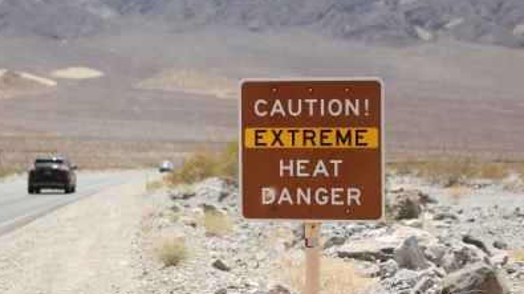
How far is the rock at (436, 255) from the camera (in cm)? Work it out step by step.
Endpoints: (443, 243), (432, 262)
Real size ≈ 26.6 cm
Apparent size = √((443 - 432)² + (262 - 243)²) = 22 px
Focal length ≈ 900 px
Distance from the camera = focal length × real size / apparent size = 900 × 26.6 / 22 = 1088.2 cm
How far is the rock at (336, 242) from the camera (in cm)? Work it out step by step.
Endpoints: (324, 244), (346, 239)
Real size ≈ 34.0 cm
Apparent size = √((346 - 324)² + (244 - 239)²) = 23 px
Distance from the camera = focal length × real size / apparent size = 900 × 34.0 / 23 = 1330.4 cm
